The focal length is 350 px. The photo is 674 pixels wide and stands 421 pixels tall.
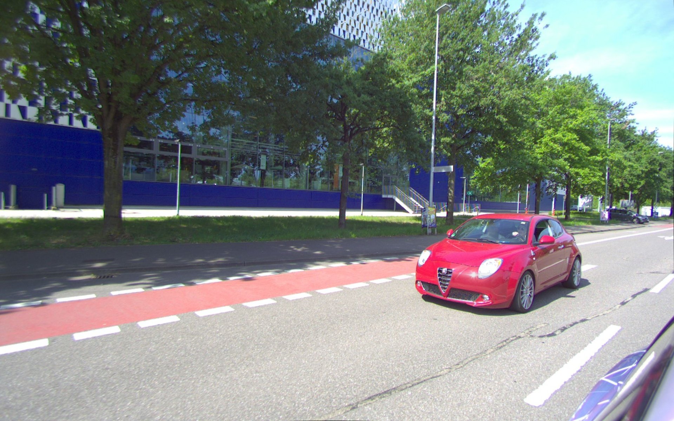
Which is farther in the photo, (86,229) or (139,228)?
(139,228)

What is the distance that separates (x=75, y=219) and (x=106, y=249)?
7.32 meters

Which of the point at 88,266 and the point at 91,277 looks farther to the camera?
the point at 88,266

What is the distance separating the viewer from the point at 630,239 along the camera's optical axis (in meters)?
17.7

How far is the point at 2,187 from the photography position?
1984 cm

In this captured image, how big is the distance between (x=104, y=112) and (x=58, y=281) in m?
6.30

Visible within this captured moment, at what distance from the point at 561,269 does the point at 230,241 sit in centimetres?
943

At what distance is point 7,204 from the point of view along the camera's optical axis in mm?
19993

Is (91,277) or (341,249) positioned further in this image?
(341,249)

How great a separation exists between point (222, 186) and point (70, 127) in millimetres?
10247

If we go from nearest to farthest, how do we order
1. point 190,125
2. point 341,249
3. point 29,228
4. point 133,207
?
point 341,249 → point 190,125 → point 29,228 → point 133,207

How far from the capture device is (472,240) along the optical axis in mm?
5908

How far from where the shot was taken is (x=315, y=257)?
32.4 feet

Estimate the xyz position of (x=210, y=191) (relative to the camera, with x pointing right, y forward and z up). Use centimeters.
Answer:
(-961, 2743, 112)

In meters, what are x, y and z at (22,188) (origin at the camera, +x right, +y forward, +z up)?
(-18.12, 20.38, 1.02)

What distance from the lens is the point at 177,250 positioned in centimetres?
986

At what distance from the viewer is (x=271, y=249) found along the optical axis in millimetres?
10619

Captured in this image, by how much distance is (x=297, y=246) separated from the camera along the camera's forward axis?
11.3 metres

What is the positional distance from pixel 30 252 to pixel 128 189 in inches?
640

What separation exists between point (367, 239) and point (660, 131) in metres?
68.6

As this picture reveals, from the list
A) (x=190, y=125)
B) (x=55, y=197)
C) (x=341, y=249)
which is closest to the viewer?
(x=341, y=249)

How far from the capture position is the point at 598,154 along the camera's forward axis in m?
30.9

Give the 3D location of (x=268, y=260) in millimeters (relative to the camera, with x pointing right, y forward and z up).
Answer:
(-1688, 9168, -1356)
